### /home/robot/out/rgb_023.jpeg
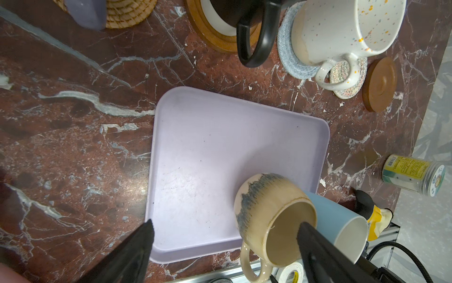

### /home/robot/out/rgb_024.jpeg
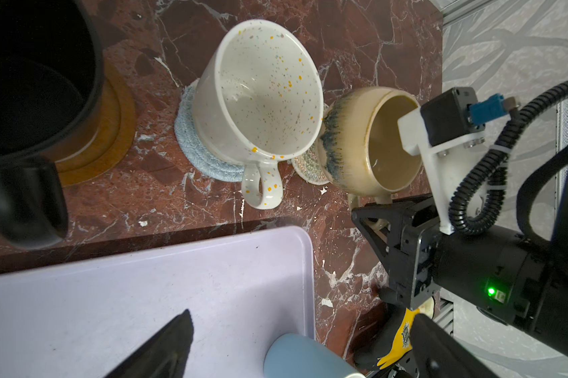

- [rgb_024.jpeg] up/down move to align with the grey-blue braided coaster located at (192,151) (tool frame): 1 inch up
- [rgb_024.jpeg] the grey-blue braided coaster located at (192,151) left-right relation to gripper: Left
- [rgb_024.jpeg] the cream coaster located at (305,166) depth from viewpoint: 12 inches
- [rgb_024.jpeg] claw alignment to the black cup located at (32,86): 7 inches left and 3 inches up
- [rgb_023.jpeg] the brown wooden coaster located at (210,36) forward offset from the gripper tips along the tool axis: 6 inches
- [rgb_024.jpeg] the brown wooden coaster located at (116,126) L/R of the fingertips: Left
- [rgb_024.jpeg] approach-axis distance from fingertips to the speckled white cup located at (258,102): 8 inches
